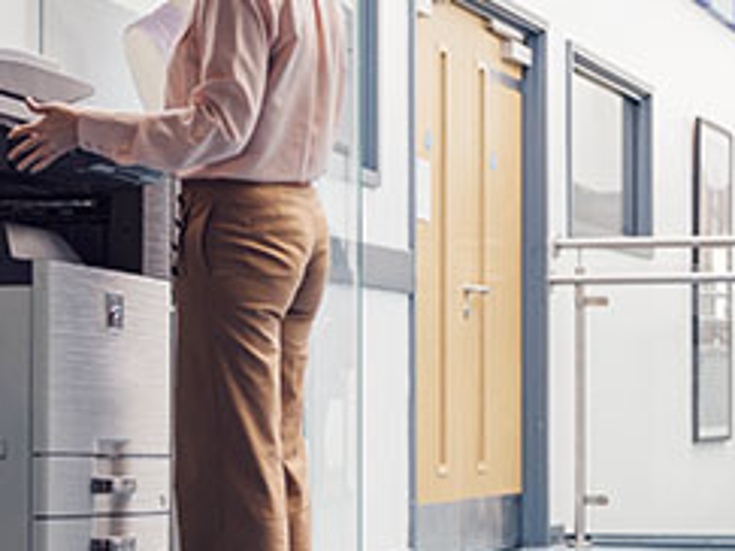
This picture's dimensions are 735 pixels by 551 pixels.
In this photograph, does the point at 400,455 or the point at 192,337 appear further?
the point at 400,455

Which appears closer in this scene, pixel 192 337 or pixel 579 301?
pixel 192 337

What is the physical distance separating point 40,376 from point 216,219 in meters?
0.36

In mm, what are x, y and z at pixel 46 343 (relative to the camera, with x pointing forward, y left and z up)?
(3344, 477, -102)

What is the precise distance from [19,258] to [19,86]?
0.29 meters

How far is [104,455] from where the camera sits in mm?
3526

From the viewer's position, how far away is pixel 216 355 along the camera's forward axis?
130 inches

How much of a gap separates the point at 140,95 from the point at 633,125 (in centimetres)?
578

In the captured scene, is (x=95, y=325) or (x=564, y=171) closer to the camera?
(x=95, y=325)

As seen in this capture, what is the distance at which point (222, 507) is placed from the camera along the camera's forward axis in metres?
3.33

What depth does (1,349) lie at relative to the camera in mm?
3358

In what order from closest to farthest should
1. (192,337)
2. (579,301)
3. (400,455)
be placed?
(192,337), (400,455), (579,301)

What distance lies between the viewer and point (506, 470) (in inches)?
306

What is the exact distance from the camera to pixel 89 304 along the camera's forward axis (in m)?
3.45

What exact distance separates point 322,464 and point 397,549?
77.1 inches

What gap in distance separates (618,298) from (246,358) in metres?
4.89

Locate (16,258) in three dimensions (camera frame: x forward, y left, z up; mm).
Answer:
(3355, 523, 25)

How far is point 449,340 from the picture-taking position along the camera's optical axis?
7.29 meters

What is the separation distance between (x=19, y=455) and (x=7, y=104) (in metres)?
0.54

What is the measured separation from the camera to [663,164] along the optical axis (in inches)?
388

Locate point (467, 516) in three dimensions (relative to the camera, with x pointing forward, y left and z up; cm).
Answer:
(734, -33, -81)

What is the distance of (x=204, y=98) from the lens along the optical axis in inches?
126

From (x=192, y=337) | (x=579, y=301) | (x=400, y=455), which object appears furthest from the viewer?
(x=579, y=301)
